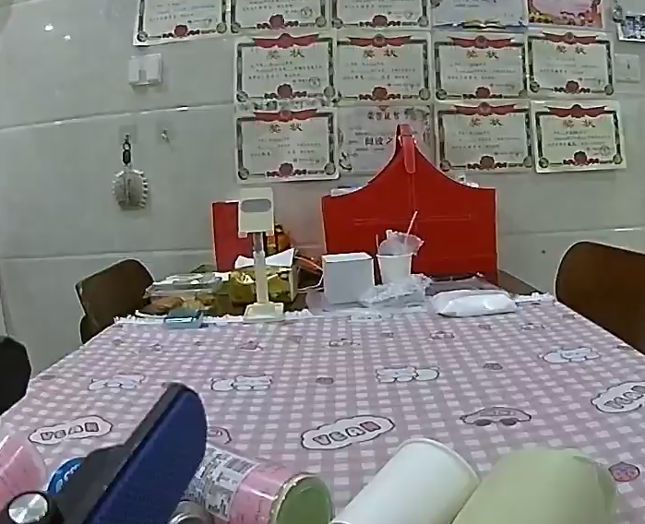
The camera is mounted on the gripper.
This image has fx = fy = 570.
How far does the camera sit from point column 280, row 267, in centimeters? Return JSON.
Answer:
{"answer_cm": 118.5}
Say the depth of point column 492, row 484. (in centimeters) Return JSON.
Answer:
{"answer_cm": 29.9}
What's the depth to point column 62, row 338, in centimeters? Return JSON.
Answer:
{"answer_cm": 162.6}
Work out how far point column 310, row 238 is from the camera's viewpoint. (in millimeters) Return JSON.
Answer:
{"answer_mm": 1542}
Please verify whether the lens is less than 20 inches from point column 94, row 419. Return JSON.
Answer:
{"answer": false}
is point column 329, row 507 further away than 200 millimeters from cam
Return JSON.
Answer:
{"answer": true}
